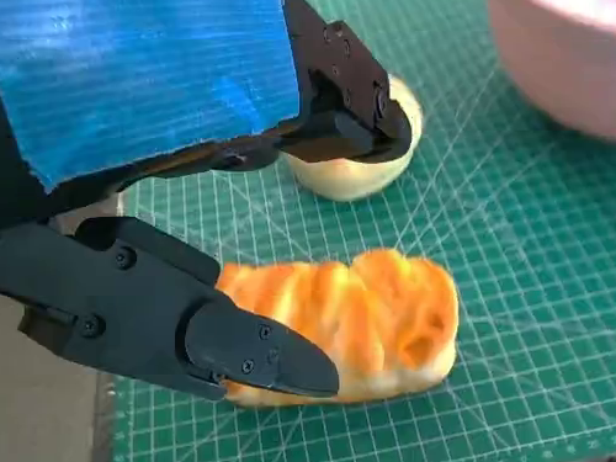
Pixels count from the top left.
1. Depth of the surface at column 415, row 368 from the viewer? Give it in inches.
approximately 6.8 in
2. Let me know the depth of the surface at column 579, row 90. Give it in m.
approximately 0.230 m
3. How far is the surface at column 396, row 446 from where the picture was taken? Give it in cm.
approximately 19.9 cm
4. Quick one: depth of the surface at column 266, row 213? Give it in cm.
approximately 28.1 cm
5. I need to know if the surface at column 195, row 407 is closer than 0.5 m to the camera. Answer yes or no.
yes
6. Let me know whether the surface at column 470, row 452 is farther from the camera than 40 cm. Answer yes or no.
no
